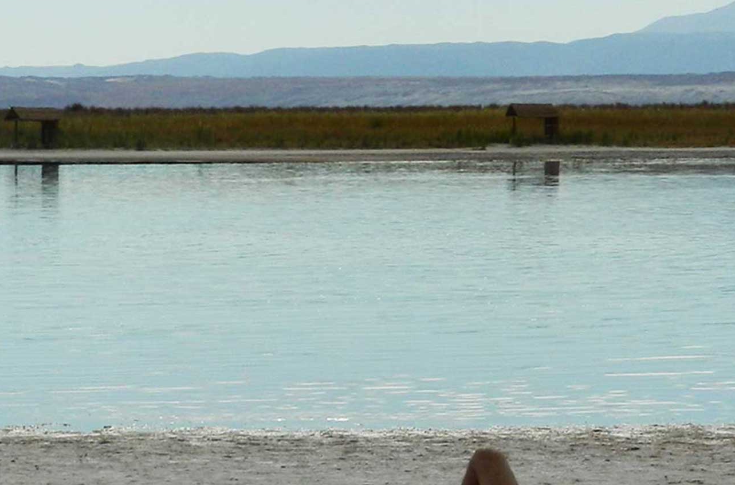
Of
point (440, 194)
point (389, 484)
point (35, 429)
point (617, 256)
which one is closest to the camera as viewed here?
point (389, 484)

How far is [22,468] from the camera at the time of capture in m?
18.5

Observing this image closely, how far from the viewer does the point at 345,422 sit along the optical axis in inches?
891

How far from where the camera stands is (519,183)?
78002mm

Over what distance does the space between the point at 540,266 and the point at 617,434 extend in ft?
75.1

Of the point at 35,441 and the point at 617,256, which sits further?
the point at 617,256

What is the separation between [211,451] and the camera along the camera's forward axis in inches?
771

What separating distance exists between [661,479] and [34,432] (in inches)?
190

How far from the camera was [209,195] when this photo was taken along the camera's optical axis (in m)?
71.3

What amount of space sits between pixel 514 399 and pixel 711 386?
6.22 ft

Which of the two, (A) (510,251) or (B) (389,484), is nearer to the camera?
(B) (389,484)

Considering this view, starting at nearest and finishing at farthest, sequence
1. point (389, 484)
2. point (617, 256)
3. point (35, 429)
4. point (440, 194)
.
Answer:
point (389, 484) → point (35, 429) → point (617, 256) → point (440, 194)

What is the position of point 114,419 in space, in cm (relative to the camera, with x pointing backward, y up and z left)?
(-2285, -120, 172)

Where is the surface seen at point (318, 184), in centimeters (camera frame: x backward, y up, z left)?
(-7963, 138, 115)

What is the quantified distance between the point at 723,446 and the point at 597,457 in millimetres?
997

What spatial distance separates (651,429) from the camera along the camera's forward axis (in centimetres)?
2096

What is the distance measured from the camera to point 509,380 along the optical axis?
2606 centimetres

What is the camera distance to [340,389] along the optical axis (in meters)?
25.2

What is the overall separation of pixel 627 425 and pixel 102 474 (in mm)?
4516

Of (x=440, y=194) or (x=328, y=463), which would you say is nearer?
(x=328, y=463)

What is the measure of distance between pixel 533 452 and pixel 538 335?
1143cm

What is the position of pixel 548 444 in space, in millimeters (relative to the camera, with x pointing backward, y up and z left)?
(-19910, -1198, -1074)

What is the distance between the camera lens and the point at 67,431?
841 inches
